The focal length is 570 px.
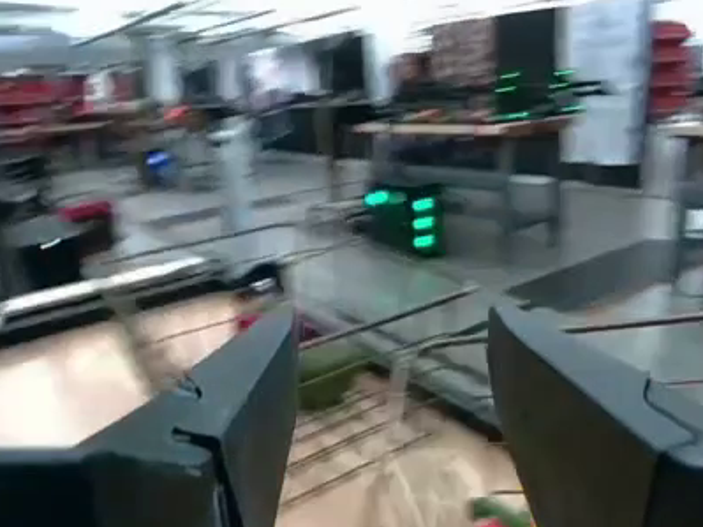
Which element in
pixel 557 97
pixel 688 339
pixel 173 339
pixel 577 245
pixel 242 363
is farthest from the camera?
pixel 577 245

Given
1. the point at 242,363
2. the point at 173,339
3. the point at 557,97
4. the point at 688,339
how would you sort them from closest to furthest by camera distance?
the point at 242,363
the point at 173,339
the point at 688,339
the point at 557,97

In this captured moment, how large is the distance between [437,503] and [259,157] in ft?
12.836

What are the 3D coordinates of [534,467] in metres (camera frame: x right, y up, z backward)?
(0.027, -0.031, -0.088)

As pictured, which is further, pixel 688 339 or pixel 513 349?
pixel 688 339

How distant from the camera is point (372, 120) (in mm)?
3551

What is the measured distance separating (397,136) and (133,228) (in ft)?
5.606

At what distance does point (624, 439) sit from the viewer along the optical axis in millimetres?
66

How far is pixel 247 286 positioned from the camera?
2.509 feet

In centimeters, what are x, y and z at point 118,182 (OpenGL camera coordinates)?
(-165.3, 57.7, -397.0)

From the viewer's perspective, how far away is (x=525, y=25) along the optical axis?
9.763ft

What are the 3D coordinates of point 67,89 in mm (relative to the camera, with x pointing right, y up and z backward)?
(-1897, 1166, -3689)

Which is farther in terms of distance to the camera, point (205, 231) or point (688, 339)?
point (205, 231)

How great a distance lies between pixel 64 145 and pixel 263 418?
4246mm

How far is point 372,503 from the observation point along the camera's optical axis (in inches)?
15.23

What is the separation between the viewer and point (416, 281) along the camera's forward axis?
9.303 feet

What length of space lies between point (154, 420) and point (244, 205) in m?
3.217

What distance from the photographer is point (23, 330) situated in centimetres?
66.6

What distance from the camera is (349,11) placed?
12.084 ft

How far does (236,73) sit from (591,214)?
8.820 ft

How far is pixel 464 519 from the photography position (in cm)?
37.1

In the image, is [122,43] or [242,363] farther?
[122,43]

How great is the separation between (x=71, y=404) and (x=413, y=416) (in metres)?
0.315
